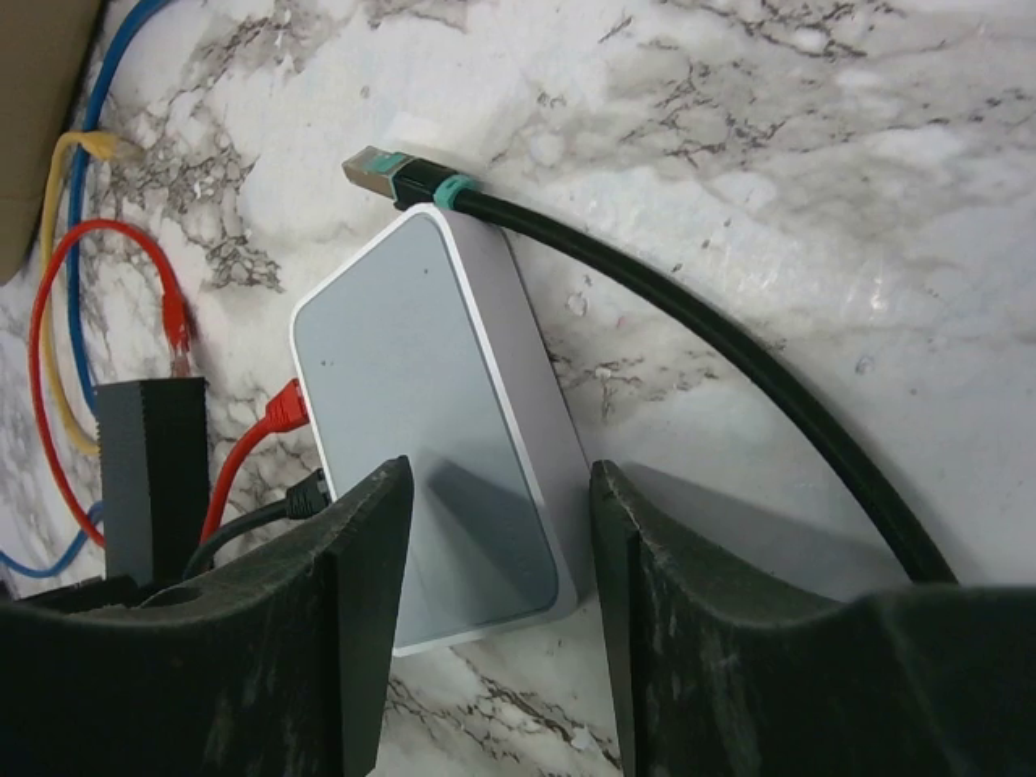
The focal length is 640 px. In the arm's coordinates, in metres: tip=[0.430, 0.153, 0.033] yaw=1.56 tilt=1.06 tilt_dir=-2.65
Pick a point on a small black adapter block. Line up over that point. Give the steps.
Small black adapter block: at (152, 436)
Where the gripper would land: (498, 476)
Error right in the picture ≈ -0.201 m
Error up in the picture ≈ 0.004 m
Picture right, in the arm's axes = (cos(yaw), sin(yaw)) = (cos(1.56), sin(1.56)) = (0.011, 1.000)
Picture up, in the arm's axes = (-sin(yaw), cos(yaw)) = (-1.000, 0.011)
Move = error right × picture right + error up × picture up = -0.201 × (0.011, 1.000) + 0.004 × (-1.000, 0.011) = (-0.006, -0.201) m
Goal = tip + move = (0.430, 0.153) + (-0.006, -0.201) = (0.424, -0.048) m
Distance to move = √((-0.006)² + (-0.201)²) = 0.201 m
Already lined up (within 0.02 m)? 0.201 ≥ 0.02, so no
